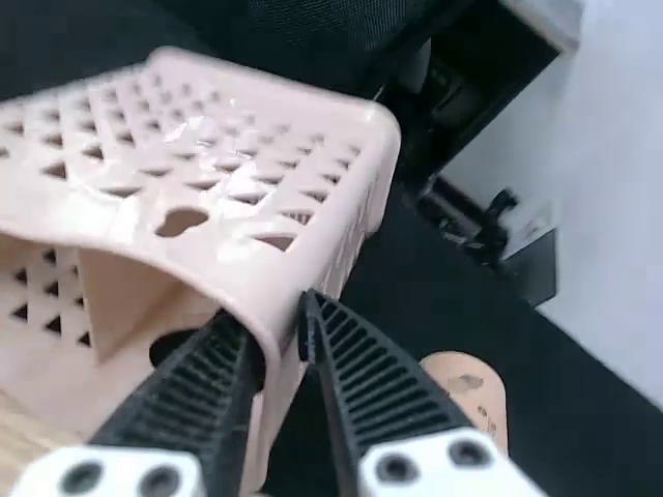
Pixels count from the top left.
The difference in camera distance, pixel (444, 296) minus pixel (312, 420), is 10.5 centimetres.
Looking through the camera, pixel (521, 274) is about 127.6 centimetres away.
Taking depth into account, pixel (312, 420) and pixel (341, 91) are 46.3 centimetres apart.
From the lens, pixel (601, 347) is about 85.1 centimetres away.
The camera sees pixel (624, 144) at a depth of 121.3 centimetres.
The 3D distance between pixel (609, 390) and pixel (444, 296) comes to 16.2 centimetres.
